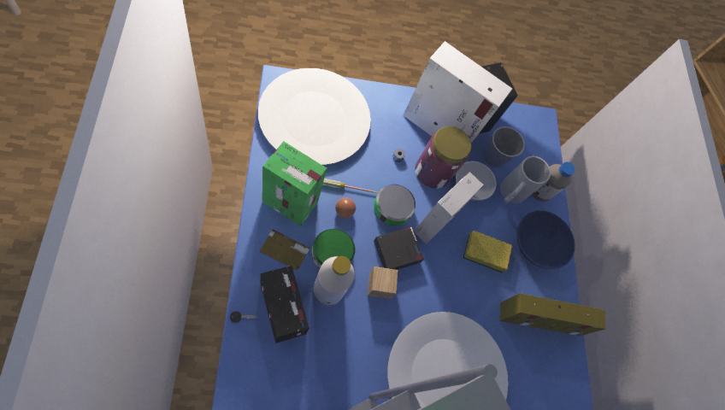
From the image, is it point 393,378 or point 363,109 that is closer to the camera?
point 393,378

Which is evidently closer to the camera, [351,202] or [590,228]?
[351,202]

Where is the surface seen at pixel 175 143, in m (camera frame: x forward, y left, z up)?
(1.124, 0.408, 0.135)

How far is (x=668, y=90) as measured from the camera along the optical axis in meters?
1.09

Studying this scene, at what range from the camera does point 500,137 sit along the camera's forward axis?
118.9cm

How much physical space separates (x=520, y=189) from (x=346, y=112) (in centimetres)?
42.1

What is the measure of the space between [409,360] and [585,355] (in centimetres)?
37.8

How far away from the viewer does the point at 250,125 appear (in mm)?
1813

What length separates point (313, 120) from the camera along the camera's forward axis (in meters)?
1.16

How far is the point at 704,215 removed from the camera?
96.0cm

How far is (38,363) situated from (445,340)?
27.42 inches

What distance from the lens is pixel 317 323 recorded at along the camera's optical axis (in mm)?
990

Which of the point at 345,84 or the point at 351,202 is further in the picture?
the point at 345,84

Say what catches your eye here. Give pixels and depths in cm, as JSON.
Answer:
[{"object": "card", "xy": [285, 249], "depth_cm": 103.4}, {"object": "screwdriver", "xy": [341, 185], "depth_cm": 109.8}, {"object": "bowl", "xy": [545, 240], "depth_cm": 114.9}, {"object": "can", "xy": [332, 246], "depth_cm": 101.8}]

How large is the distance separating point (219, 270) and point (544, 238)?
0.97 m

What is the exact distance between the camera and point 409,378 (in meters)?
0.98

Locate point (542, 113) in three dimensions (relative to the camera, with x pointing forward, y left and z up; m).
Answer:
(1.292, -0.452, 0.231)

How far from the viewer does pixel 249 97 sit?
185.6 cm
